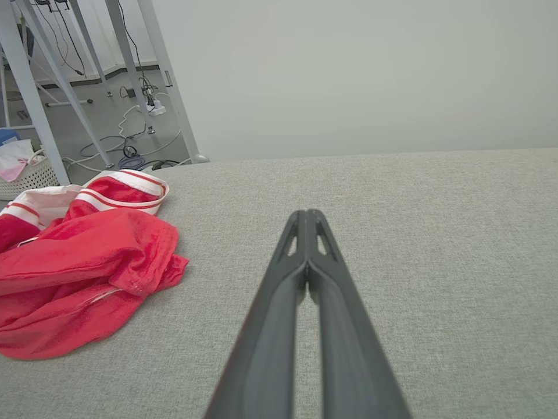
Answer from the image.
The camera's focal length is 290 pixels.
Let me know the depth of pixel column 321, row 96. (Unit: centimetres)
Around 61.9 centimeters.
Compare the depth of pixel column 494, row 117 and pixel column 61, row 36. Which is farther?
Pixel column 61, row 36.
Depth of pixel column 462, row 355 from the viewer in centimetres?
Around 19.8 centimeters.
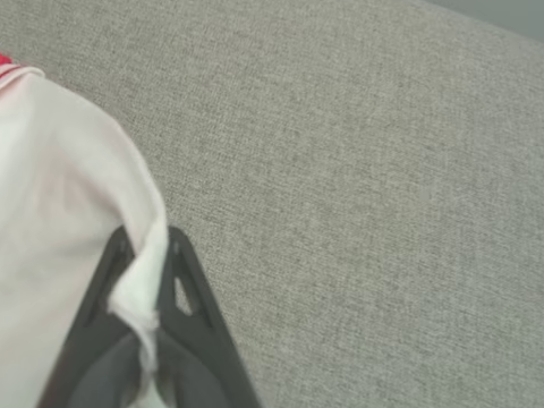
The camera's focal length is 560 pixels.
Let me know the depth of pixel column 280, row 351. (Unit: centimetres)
Around 19.3 centimeters.
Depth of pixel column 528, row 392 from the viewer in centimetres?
Around 22.4 centimeters.
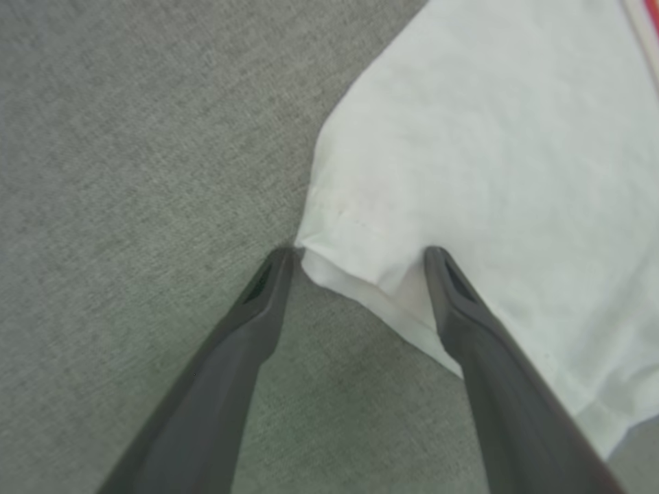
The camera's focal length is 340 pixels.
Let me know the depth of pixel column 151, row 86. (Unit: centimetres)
Around 9.3 centimeters.
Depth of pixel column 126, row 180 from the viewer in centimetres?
Around 9.7 centimeters.
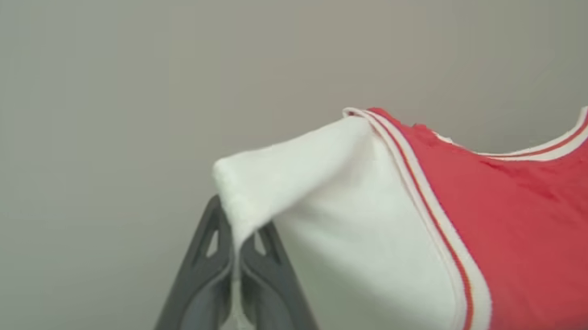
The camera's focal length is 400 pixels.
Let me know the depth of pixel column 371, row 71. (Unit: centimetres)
Around 42.4 centimeters.
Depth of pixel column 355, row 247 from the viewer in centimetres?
Around 14.2 centimeters.
